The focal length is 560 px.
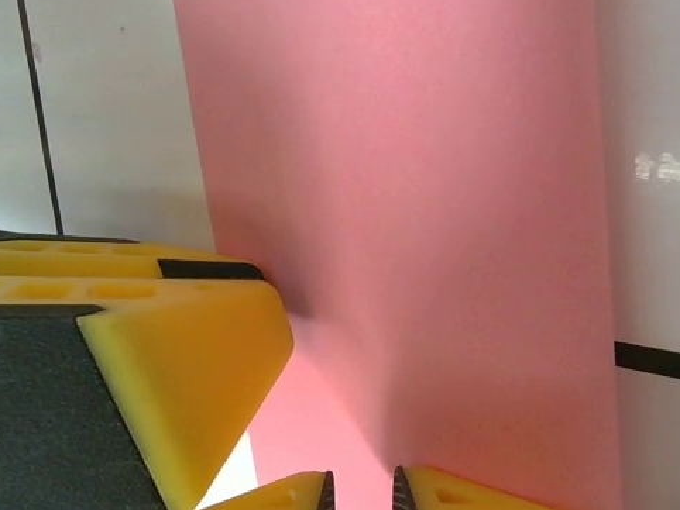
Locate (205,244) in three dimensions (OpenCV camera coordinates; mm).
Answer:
(-32, -2, 134)

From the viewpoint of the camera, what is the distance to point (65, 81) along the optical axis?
0.509 feet

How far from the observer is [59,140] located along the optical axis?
0.163m

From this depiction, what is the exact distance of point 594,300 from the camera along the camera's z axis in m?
0.082

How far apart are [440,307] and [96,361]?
55 millimetres

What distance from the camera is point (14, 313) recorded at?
0.244 ft

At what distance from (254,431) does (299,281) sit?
0.045 meters

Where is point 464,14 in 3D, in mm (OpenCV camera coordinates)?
(19, -36, 86)

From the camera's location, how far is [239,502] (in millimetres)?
76

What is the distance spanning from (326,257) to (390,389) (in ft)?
0.095

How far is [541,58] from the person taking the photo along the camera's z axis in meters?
0.080

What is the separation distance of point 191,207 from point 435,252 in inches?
2.58

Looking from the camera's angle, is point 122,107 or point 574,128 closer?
point 574,128

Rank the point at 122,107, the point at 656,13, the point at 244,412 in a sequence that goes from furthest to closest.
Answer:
1. the point at 122,107
2. the point at 244,412
3. the point at 656,13

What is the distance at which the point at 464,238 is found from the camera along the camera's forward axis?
9.2 centimetres

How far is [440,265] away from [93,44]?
10.8cm

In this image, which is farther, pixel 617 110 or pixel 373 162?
pixel 373 162

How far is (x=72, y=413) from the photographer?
7.6 centimetres

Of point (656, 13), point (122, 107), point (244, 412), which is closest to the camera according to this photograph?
point (656, 13)

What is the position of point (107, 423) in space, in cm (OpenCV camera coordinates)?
(-3.3, 2.4, 7.8)

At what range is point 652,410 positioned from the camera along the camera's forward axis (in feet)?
0.265

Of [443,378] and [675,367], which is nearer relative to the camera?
[675,367]
